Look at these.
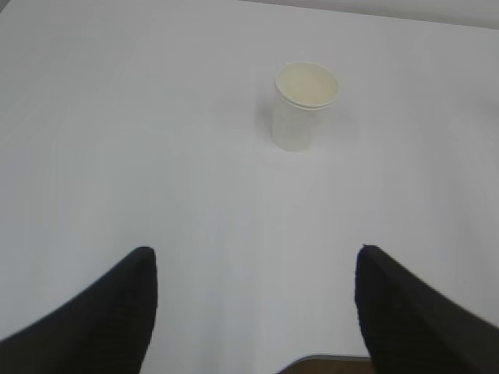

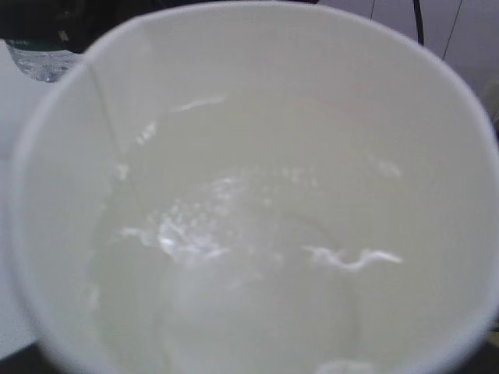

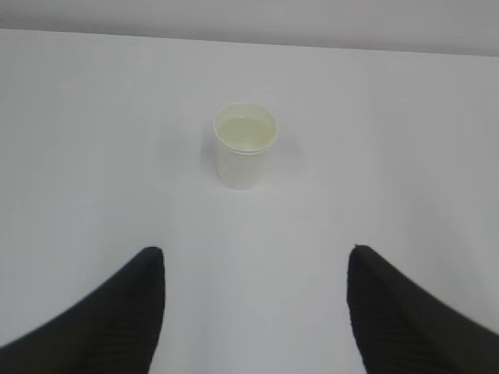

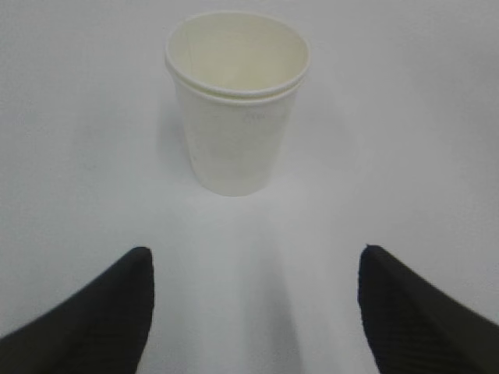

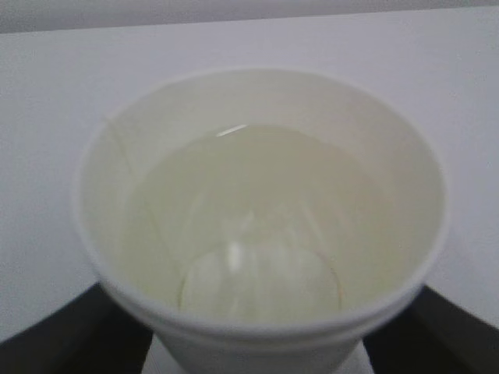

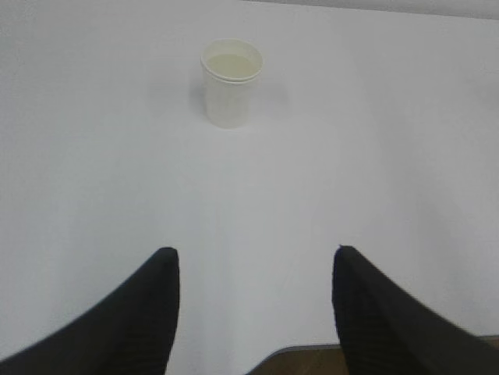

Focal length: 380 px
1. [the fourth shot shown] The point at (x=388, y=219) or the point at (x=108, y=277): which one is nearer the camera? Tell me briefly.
the point at (x=108, y=277)
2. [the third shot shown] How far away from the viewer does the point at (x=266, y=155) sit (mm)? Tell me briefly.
Looks like 424 millimetres.
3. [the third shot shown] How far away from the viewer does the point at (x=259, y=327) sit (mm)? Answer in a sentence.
The point at (x=259, y=327) sits about 368 millimetres away.
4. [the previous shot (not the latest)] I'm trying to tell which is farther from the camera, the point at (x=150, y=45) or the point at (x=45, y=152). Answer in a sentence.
My answer is the point at (x=150, y=45).
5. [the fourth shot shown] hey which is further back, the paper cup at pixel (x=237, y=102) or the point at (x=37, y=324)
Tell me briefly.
The paper cup at pixel (x=237, y=102), I'd say.
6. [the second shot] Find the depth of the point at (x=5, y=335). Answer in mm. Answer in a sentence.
It's 215 millimetres away.
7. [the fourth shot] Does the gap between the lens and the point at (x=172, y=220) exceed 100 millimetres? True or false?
True.
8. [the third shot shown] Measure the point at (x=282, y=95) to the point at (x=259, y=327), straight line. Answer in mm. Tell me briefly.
336 millimetres
